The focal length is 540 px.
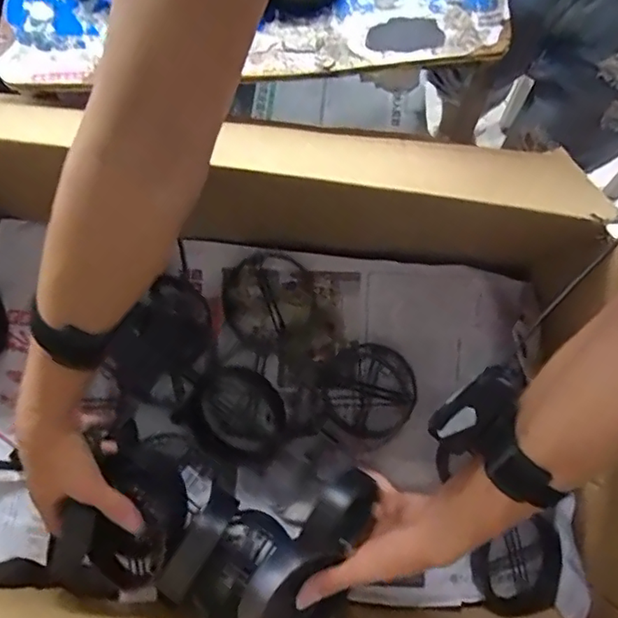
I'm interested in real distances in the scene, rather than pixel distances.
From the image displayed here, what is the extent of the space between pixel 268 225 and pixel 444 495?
0.318 metres

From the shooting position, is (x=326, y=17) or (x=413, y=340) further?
(x=413, y=340)

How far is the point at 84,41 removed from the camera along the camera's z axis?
1.742 ft

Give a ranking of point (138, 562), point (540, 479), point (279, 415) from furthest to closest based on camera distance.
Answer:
point (279, 415) → point (138, 562) → point (540, 479)

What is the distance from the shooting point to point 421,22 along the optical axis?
52.5cm

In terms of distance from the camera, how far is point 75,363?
376mm

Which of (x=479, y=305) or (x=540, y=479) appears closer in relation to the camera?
(x=540, y=479)

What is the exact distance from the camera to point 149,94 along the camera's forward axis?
0.917 ft

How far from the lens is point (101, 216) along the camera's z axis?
1.021 ft

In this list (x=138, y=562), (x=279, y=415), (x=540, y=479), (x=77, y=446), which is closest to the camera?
(x=540, y=479)

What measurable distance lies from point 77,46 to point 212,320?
30.4 centimetres

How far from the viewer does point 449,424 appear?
404mm

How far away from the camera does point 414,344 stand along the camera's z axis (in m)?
0.600

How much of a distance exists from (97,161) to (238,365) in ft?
1.066

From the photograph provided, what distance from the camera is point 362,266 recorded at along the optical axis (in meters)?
0.600

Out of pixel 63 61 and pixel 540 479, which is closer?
pixel 540 479

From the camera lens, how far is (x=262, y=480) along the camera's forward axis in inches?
22.26

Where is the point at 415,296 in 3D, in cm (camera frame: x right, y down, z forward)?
(11.8, -1.4, 60.0)

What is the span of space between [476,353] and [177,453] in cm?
33.6

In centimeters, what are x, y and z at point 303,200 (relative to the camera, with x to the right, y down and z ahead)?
(-0.6, -11.4, 57.4)

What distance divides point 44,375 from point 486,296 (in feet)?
1.419

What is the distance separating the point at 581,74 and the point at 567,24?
0.052m

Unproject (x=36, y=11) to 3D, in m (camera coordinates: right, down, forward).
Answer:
(-0.273, -0.298, 0.543)
